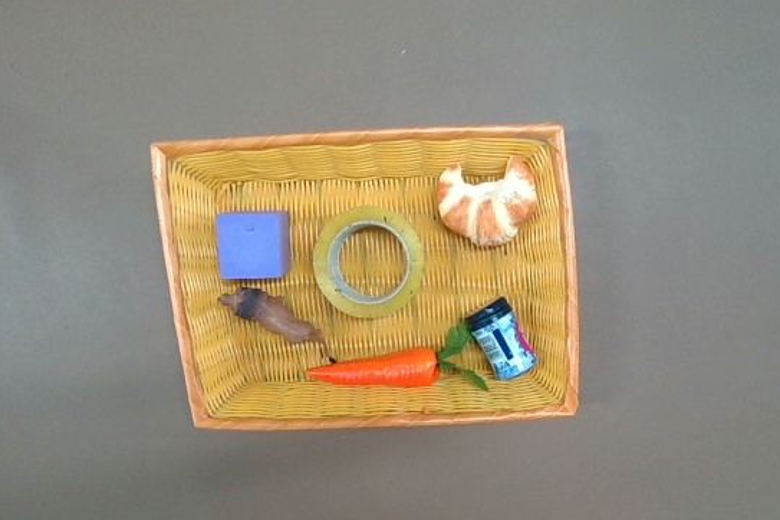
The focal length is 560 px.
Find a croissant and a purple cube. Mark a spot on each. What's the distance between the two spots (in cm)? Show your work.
Croissant: pixel (487, 203), depth ≈ 54.4 cm
Purple cube: pixel (252, 243), depth ≈ 53.7 cm
Gap in the image plane ≈ 23.2 cm
Depth gap = 54.4 − 53.7 = 0.7 cm
Distance = √(gap in the image plane² + depth gap²) = √(23.2² + 0.7²) = 23.2 cm
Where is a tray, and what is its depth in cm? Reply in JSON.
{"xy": [548, 283], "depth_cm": 57.9}
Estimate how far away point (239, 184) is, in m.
0.58
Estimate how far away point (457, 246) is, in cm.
60.0
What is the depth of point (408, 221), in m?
0.60
